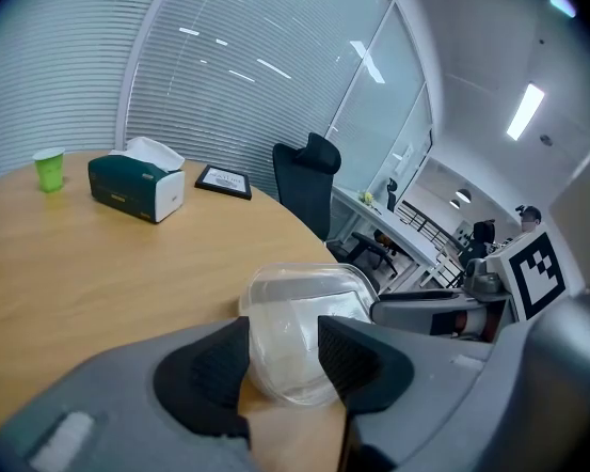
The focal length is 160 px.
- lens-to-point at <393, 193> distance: 207.0 centimetres
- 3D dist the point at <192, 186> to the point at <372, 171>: 184.3 centimetres
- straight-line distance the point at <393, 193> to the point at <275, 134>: 195.1 centimetres
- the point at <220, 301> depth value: 16.9 centimetres
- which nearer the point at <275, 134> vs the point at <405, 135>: the point at <275, 134>
